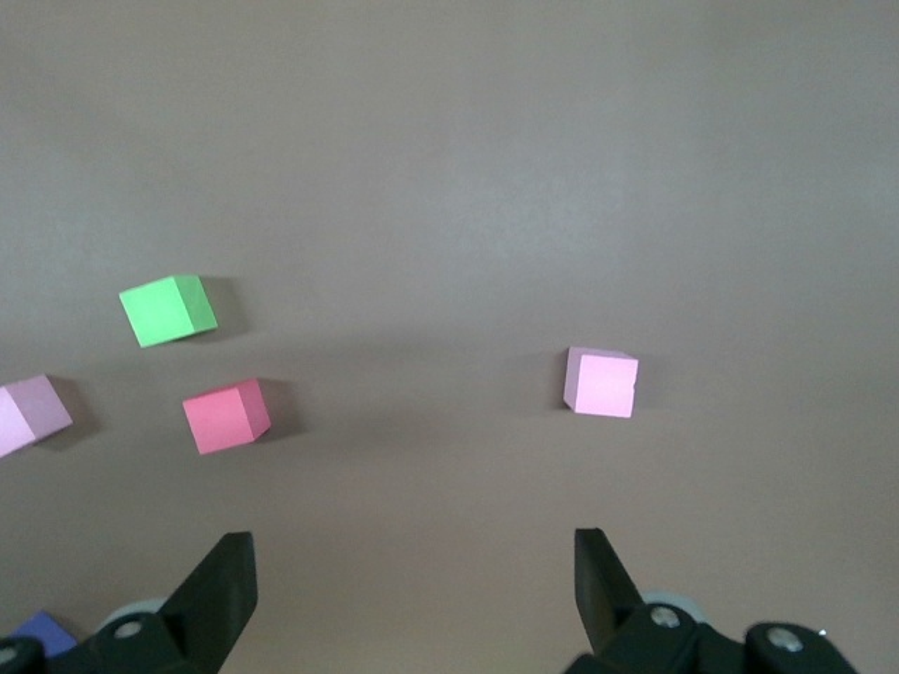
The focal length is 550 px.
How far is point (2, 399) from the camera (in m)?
0.547
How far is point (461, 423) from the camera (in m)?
0.626
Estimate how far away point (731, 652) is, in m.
0.101
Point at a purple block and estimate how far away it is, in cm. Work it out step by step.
Location: (33, 413)
Edges: (11, 383), (37, 440)
Apparent size = √((37 − 11)² + (440 − 383)²) = 63 px
Actual size ≈ 6.4 cm
Depth = focal length × actual size / apparent size = 550 × 6.4 / 63 = 55.9 cm
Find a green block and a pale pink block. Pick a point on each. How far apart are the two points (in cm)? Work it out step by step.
Green block: pixel (166, 309), depth ≈ 54.4 cm
Pale pink block: pixel (600, 378), depth ≈ 55.7 cm
Difference across the image ≈ 44.5 cm
Depth difference = 55.7 − 54.4 = 1.3 cm
Total distance = √(difference across the image² + depth difference²) = √(44.5² + 1.3²) = 44.5 cm
